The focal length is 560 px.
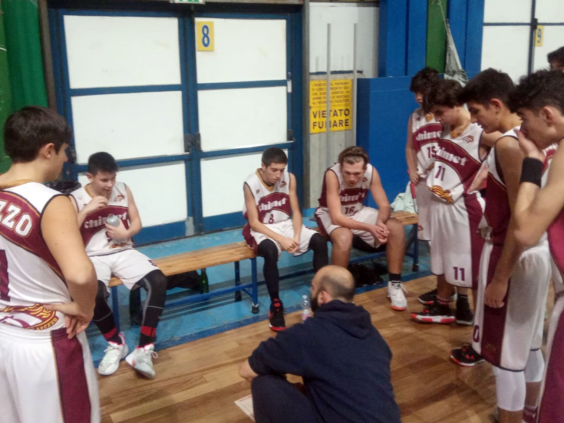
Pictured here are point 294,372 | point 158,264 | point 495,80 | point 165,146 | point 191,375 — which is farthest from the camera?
point 165,146

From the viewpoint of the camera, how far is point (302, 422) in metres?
1.87

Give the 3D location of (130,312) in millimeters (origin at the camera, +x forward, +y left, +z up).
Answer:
(3874, 1055, -706)

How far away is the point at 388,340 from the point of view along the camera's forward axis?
354 cm

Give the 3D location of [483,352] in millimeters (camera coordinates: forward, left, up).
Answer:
(2468, -882, -616)

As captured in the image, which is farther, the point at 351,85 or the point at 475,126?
the point at 351,85

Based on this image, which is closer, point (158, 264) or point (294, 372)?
point (294, 372)

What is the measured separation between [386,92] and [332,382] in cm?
506

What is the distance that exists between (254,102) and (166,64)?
1043 millimetres

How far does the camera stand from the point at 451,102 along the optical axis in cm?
335

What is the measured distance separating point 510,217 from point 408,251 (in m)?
2.87

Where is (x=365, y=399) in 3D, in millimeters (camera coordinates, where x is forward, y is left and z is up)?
(1758, -260, -588)

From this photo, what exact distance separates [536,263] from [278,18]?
14.2 ft

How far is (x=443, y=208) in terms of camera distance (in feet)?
11.8

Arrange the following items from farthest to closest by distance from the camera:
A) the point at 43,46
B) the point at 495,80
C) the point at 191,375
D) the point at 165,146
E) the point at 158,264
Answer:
the point at 165,146
the point at 43,46
the point at 158,264
the point at 191,375
the point at 495,80

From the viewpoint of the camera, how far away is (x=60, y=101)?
4887mm

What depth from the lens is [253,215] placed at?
12.9ft

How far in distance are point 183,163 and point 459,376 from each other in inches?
138

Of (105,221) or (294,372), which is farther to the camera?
(105,221)

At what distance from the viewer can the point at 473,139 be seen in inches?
134

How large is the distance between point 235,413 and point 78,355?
3.91 feet

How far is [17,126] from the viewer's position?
1.62 m

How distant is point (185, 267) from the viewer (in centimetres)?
372
